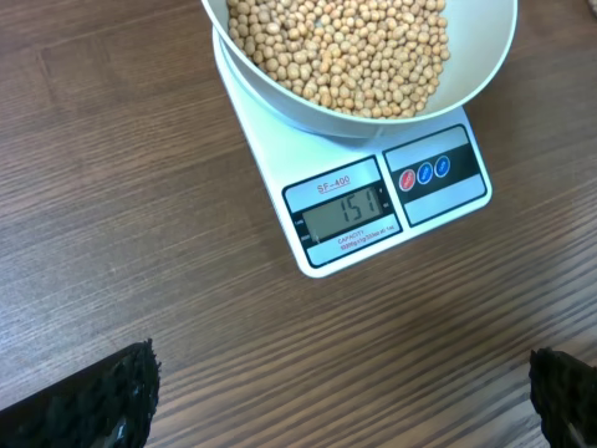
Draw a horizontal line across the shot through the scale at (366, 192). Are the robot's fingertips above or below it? The robot's fingertips appear below the scale at (366, 192) in the shot.
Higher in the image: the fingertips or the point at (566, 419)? In the image, the fingertips appear higher than the point at (566, 419).
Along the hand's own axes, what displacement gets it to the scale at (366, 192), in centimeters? Shift 0.8 cm right, 2.6 cm down and 17.9 cm forward.
